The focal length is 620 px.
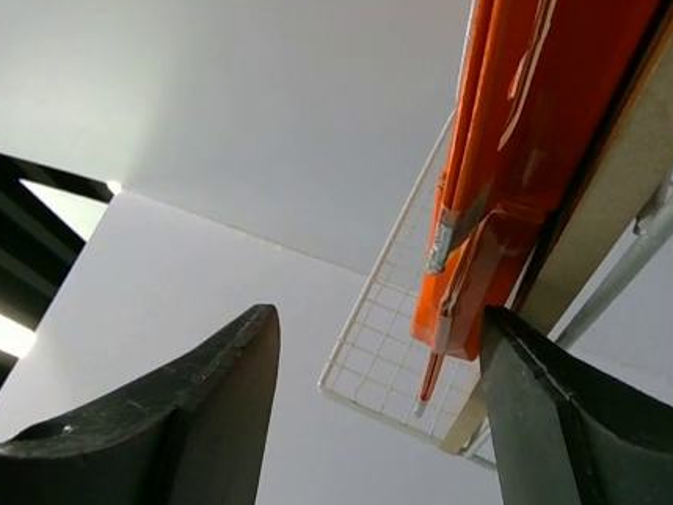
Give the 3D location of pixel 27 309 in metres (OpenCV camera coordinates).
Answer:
(-1.126, 0.208, 2.340)

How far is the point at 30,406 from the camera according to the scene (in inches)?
30.82

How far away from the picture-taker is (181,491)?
0.08 meters

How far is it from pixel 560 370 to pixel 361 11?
1.048 ft

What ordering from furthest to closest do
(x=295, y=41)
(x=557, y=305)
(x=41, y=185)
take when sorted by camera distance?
1. (x=41, y=185)
2. (x=295, y=41)
3. (x=557, y=305)

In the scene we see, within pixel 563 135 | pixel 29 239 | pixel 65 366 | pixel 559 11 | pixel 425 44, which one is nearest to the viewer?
pixel 559 11

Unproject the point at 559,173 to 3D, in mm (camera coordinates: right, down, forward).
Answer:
(39, -14, 105)

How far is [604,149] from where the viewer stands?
0.09m

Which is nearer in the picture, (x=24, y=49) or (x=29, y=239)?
(x=24, y=49)

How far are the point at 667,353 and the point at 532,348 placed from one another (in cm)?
60.3

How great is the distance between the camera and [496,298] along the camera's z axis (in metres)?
0.14

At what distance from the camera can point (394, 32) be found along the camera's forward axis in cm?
37.3

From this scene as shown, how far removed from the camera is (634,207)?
0.09 m

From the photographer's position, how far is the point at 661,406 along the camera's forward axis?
80 mm

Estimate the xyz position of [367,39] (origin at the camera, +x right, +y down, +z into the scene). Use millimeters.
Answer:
(20, -136, 391)

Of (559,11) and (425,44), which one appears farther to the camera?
(425,44)

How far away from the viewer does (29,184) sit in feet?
3.49

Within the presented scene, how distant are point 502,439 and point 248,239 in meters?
0.73

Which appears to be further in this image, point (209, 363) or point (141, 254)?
point (141, 254)

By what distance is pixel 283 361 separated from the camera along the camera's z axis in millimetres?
761

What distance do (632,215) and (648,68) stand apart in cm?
2.7

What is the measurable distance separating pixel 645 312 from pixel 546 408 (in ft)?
1.75

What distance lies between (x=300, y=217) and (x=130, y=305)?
0.892 feet
